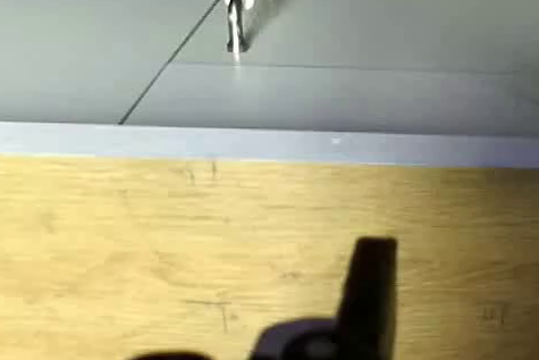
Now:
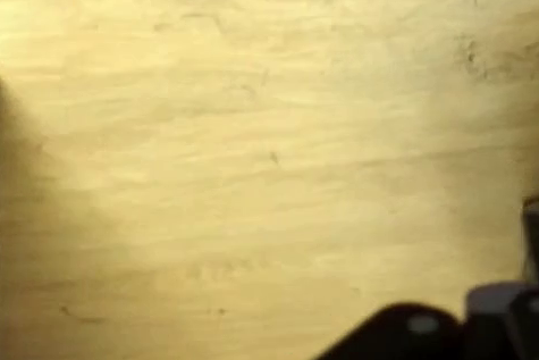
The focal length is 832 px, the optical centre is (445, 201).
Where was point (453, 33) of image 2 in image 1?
out of view
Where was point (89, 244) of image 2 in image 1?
out of view
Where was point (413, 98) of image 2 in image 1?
out of view
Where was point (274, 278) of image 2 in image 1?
out of view
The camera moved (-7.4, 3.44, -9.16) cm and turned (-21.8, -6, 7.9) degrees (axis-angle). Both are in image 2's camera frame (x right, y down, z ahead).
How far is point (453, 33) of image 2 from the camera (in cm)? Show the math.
Match in image 1: out of view, so can't triangulate
Estimated depth ≈ 46.9 cm
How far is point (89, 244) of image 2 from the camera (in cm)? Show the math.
Match in image 1: out of view, so can't triangulate
Estimated depth ≈ 60.7 cm
